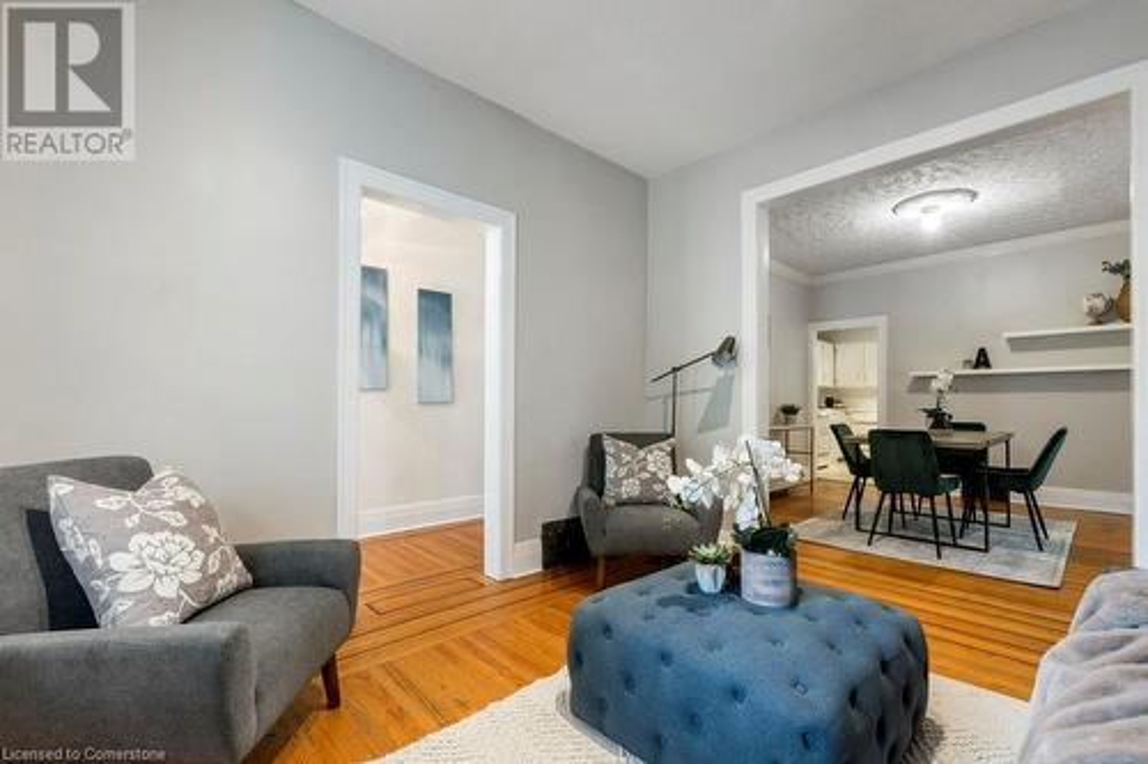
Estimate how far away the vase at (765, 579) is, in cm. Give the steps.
Edge pixels: (768, 553), (768, 608)
True size ≈ 17.4 cm
Size in the image = 608 - 553 = 55 px
Focal length ≈ 510 px
Distance from the camera = focal length · true size / size in the image = 510 · 17.4 / 55 = 161.3 cm
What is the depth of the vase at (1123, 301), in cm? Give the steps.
Edge pixels: (1126, 274), (1126, 322)
True size ≈ 42.9 cm
Size in the image = 322 - 274 = 48 px
Distance from the camera = focal length · true size / size in the image = 510 · 42.9 / 48 = 455.8 cm
